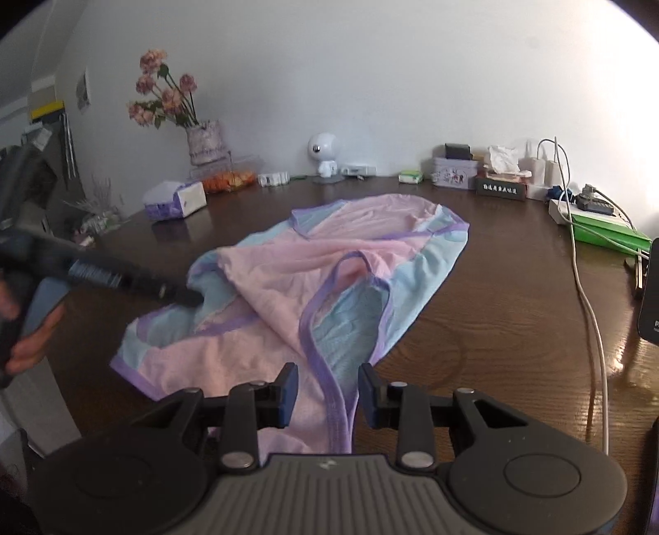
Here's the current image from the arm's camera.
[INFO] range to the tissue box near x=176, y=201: 24.5 inches
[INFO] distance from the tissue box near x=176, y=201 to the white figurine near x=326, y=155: 14.8 inches
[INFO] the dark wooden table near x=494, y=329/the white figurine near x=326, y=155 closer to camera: The dark wooden table
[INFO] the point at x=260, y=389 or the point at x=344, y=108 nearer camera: The point at x=260, y=389
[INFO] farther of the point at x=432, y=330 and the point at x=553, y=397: The point at x=432, y=330
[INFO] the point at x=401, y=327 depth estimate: 9.0 inches
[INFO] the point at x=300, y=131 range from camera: 31.1 inches
